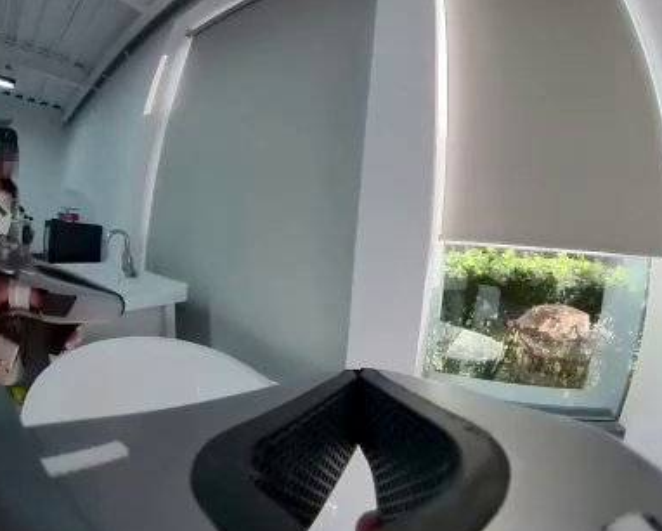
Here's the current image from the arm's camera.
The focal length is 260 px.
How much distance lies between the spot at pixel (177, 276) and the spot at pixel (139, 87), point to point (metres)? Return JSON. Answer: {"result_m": 1.573}
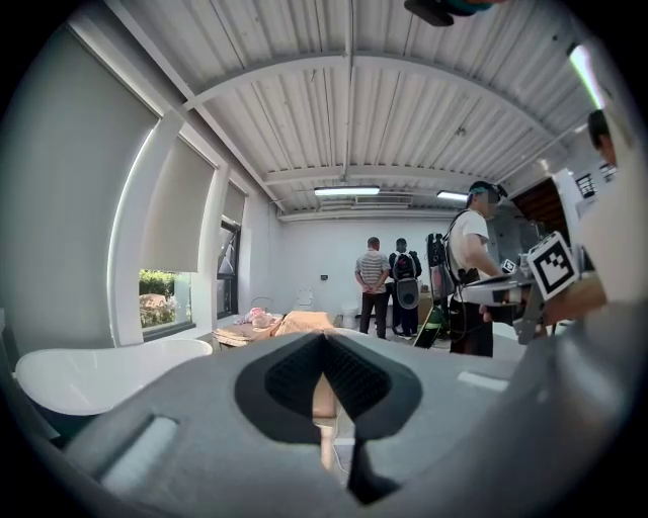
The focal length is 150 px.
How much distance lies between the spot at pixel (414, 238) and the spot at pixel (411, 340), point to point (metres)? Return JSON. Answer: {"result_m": 2.665}
